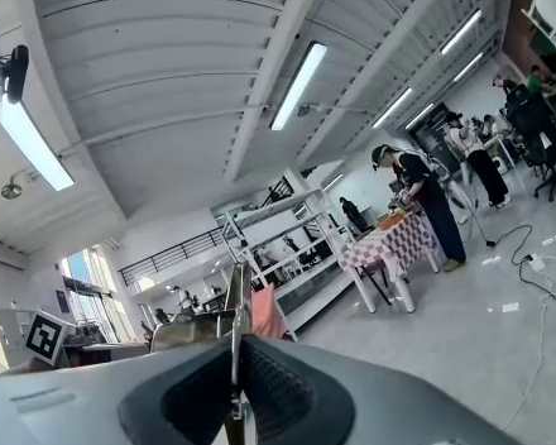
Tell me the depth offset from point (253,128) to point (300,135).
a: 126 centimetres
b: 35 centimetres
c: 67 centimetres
a: 126 centimetres
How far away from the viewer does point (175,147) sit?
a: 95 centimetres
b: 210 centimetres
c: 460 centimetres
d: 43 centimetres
b: 210 centimetres
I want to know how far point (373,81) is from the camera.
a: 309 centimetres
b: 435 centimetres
a: 309 centimetres
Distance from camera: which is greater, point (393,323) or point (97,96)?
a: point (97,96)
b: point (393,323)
b: point (393,323)
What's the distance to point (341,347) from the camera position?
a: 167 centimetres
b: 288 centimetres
a: 167 centimetres
